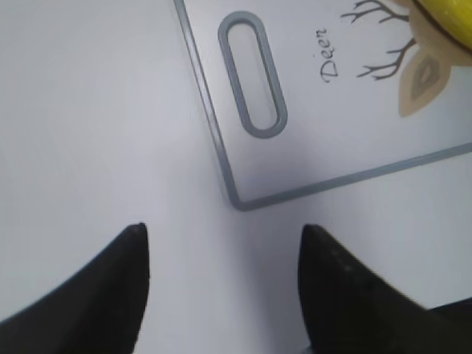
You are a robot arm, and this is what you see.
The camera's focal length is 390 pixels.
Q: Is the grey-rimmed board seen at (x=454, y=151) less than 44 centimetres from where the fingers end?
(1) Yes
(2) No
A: (1) Yes
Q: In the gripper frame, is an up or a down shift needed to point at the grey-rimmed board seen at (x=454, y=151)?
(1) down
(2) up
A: (1) down
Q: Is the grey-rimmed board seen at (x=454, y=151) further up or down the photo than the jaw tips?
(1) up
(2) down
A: (1) up
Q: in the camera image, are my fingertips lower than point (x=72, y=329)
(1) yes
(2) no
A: (2) no
